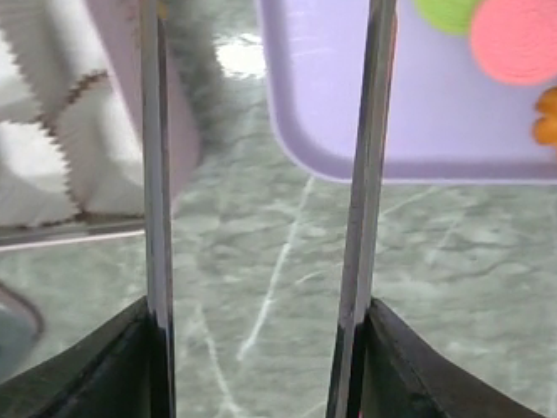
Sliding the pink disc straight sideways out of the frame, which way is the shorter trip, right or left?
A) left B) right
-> B) right
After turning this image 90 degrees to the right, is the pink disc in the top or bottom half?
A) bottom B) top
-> A) bottom
